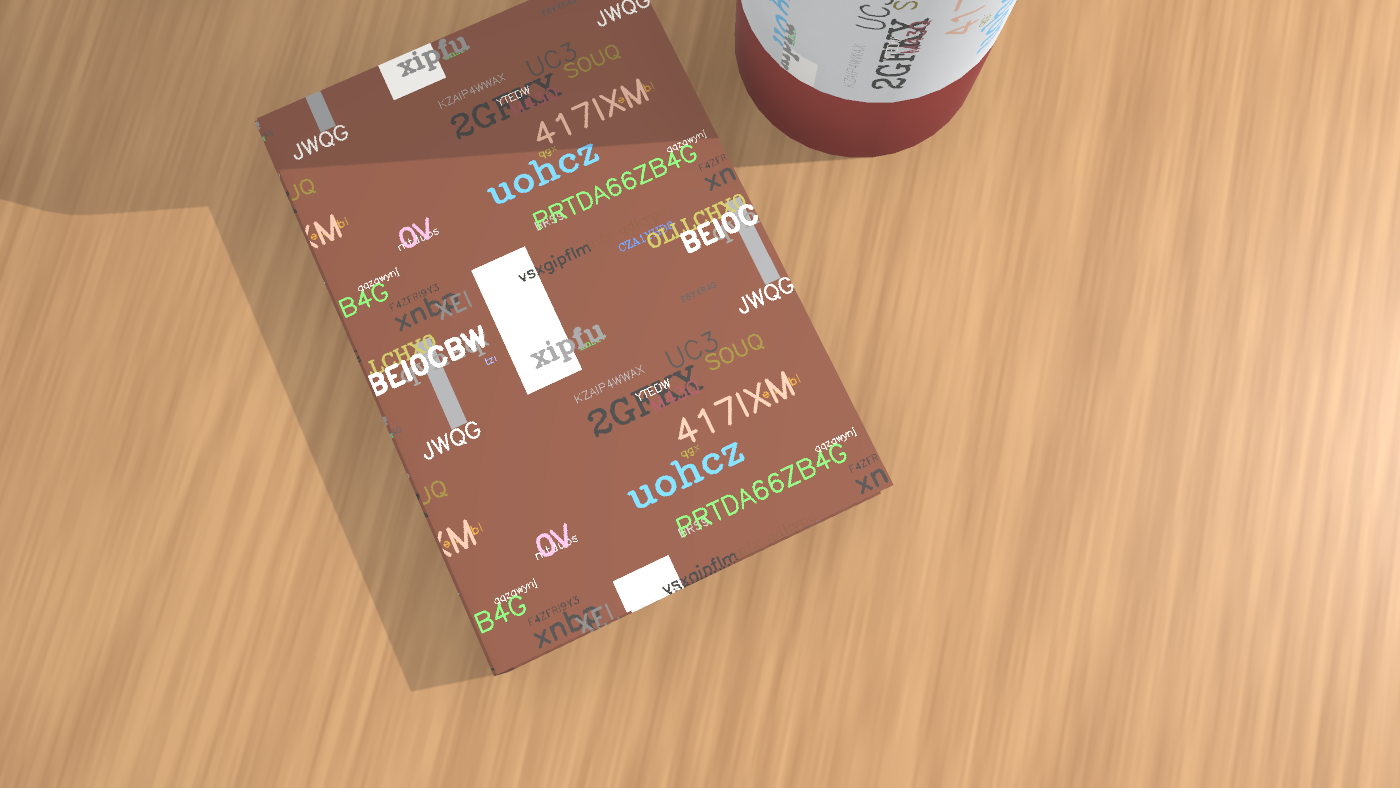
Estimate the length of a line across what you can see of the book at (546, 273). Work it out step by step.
Actual size ~ 17.1 cm
Opposite edges: (435, 41), (694, 582)
Size in pixels = sqrt((694 - 435)**2 + (582 - 41)**2) = 600 px
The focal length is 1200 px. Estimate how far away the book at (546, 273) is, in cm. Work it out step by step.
Depth = focal length * actual size / size in pixels = 1200 * 17.1 / 600 = 34.2 cm
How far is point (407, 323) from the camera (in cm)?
33.1
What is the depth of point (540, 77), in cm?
34.4
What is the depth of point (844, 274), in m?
0.358
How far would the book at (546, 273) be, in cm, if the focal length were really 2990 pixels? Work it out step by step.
Depth = focal length * actual size / size in pixels = 2990 * 17.1 / 600 = 85.2 cm
